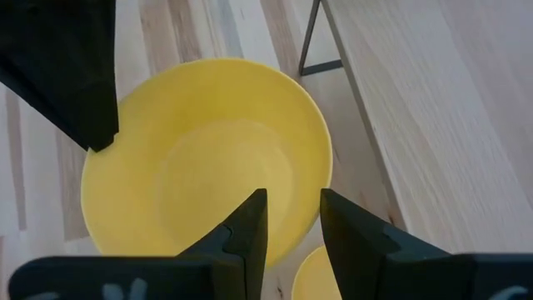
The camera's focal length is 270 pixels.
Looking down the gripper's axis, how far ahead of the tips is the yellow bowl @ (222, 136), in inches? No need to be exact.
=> 2 in
